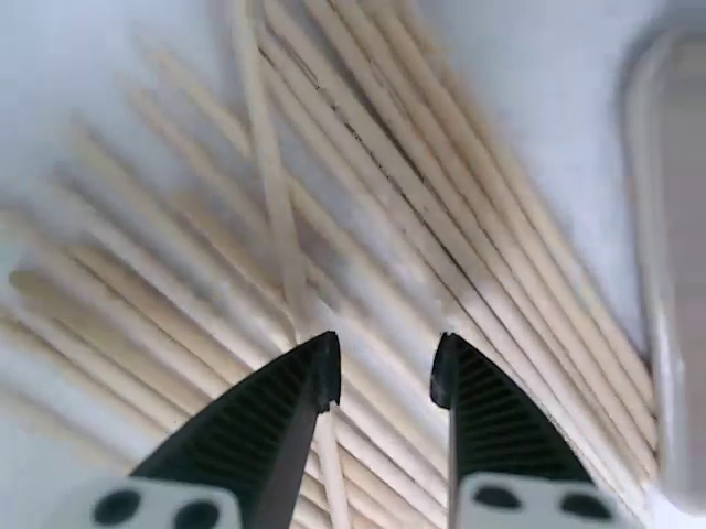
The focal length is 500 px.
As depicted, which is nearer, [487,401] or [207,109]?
[487,401]

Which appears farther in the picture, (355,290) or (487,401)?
(355,290)

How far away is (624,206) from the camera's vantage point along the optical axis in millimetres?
145

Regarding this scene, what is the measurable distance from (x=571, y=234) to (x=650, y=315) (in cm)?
4.0

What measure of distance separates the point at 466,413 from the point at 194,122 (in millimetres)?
95

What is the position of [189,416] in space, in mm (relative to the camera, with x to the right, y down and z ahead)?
(-52, 45, 148)

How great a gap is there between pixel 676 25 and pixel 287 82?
0.346 feet

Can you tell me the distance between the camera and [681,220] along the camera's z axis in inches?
5.89

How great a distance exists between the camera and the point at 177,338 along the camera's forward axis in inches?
5.54

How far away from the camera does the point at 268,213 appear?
134 mm

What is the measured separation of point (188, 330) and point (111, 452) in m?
0.046

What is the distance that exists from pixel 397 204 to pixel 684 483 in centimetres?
14.6

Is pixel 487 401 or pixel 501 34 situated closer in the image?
pixel 487 401

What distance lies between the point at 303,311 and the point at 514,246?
6.4 centimetres

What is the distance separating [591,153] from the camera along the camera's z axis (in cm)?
14.0

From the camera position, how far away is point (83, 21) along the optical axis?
116mm

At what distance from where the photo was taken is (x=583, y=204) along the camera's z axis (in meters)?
0.144

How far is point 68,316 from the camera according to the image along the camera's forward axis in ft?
0.444

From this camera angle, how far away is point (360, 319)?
14.5 centimetres

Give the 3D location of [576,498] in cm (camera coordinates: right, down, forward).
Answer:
(3.1, 3.5, 7.4)

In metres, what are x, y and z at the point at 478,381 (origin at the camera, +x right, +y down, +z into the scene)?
(0.024, 0.024, 0.104)
